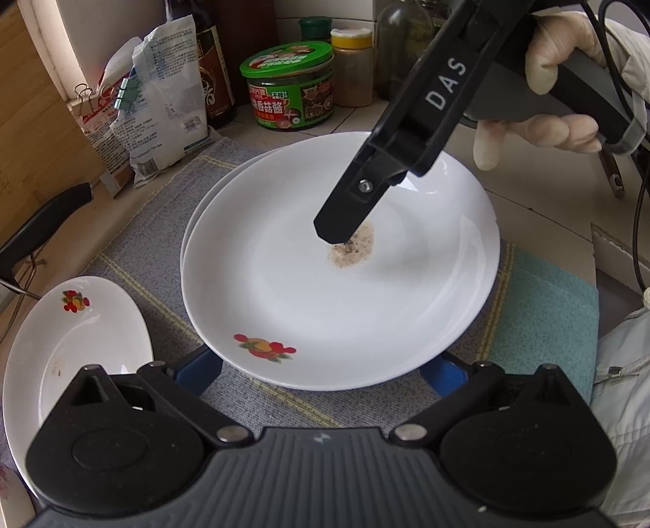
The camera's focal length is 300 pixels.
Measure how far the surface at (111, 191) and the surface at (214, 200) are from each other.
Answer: 193 mm
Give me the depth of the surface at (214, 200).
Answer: 183 mm
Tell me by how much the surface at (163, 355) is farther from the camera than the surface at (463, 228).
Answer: 28 mm
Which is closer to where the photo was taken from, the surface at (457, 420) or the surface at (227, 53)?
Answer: the surface at (457, 420)
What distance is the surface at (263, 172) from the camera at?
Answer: 205 mm
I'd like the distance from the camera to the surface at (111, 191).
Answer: 270 mm
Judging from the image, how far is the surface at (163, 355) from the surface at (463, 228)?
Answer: 205 mm
